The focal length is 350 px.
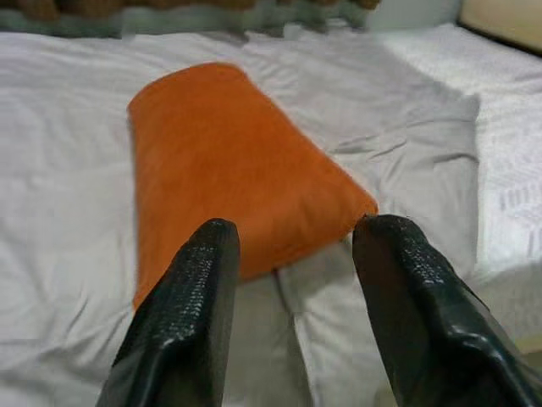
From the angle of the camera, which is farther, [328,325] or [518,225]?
[518,225]

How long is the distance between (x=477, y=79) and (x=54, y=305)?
1.004 m

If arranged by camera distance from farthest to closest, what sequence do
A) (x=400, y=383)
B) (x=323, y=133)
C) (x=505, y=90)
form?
(x=505, y=90) → (x=323, y=133) → (x=400, y=383)

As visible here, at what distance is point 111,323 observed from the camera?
352mm

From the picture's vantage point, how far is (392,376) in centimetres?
7.9

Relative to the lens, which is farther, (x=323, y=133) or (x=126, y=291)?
(x=323, y=133)

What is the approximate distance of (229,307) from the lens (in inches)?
3.26

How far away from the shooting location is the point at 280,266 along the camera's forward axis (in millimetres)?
369

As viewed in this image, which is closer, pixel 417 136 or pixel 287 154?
pixel 287 154

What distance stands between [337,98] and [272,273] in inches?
20.22

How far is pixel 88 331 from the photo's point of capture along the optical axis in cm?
34.6

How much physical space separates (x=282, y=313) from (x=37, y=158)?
0.467 m

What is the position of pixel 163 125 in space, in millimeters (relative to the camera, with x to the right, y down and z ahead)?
(-145, -105, 460)

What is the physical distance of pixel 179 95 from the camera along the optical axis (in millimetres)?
512

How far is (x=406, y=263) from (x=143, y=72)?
895 mm

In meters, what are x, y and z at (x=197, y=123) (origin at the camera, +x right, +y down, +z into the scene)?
(-0.093, -0.101, 0.430)

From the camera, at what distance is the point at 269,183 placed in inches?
13.08

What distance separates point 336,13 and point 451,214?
0.941 metres

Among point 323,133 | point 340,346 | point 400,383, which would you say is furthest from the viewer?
point 323,133

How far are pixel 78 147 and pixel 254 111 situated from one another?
339 mm

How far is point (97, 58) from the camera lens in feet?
2.856

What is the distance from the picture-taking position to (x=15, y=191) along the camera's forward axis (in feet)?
1.595

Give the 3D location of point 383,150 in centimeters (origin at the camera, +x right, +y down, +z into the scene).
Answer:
(17.0, -8.2, 52.6)
